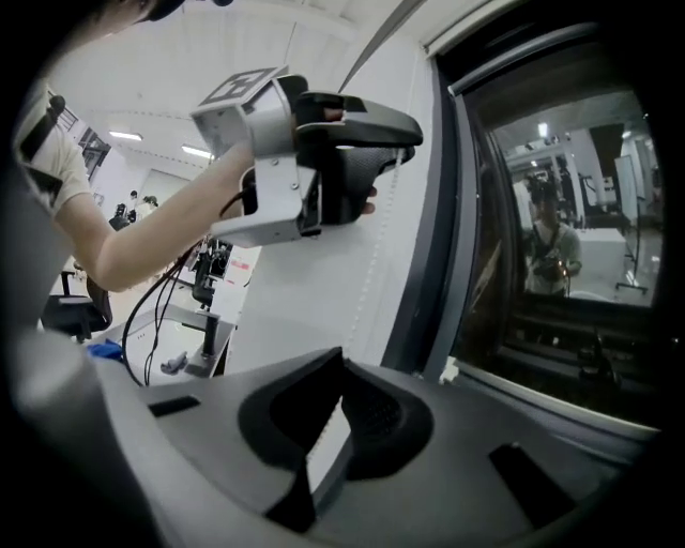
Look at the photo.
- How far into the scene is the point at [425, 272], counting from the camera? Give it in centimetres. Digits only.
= 23.8
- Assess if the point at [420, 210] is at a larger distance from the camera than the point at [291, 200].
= Yes
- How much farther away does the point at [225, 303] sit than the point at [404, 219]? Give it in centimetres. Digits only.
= 108.9
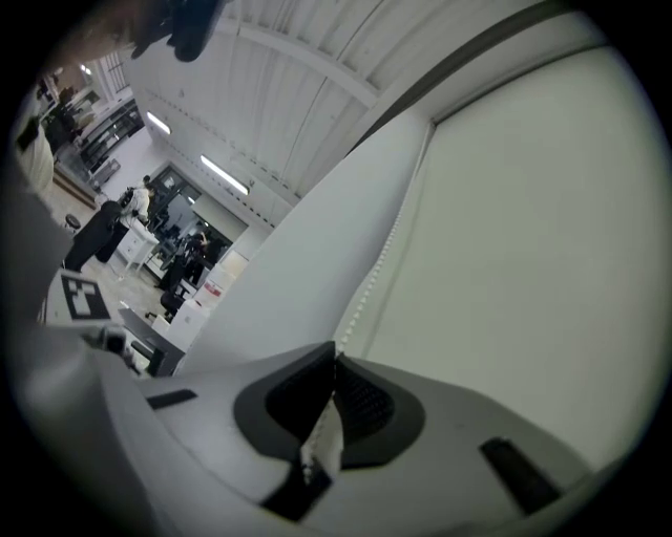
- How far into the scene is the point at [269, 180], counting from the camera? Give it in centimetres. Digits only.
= 214.3
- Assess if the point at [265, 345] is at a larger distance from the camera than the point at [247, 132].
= No
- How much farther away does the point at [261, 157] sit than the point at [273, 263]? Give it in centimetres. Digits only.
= 167.1
